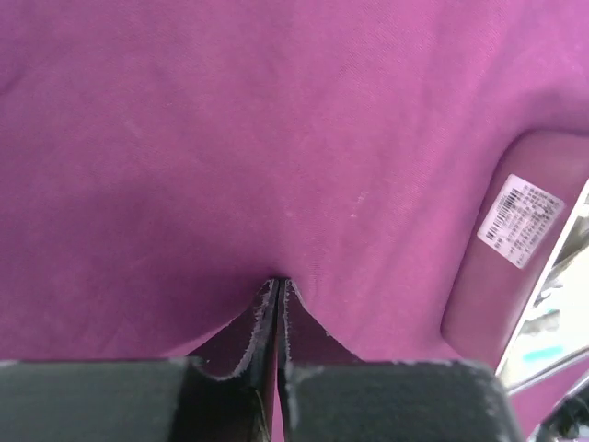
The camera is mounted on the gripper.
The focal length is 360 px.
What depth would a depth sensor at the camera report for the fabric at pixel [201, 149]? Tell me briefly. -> Around 10.9 cm.
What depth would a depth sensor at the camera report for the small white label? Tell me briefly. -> Around 16.7 cm.
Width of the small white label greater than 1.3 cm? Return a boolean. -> True
